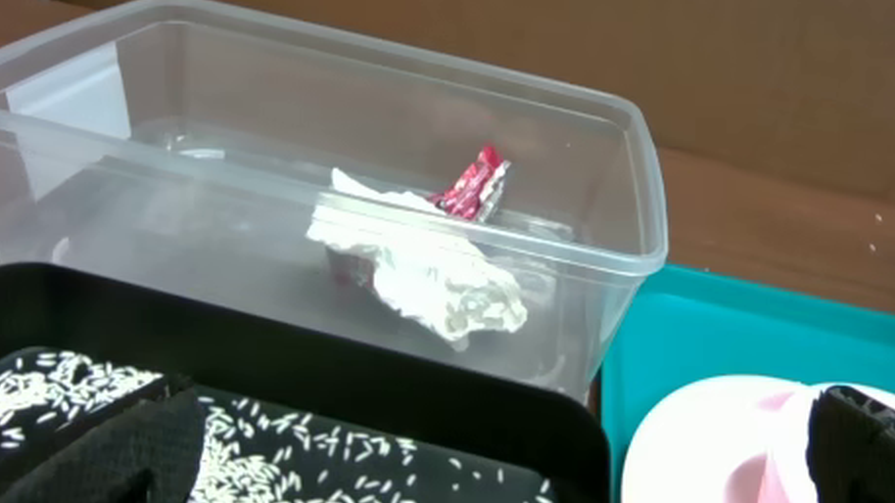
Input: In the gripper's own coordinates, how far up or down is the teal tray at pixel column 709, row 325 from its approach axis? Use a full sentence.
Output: The up/down offset of the teal tray at pixel column 709, row 325 from the tool axis, in the tool frame, is 178 millimetres down.
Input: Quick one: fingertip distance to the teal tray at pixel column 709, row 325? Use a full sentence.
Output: Right now, the teal tray at pixel column 709, row 325 is 327 millimetres from the gripper tips.
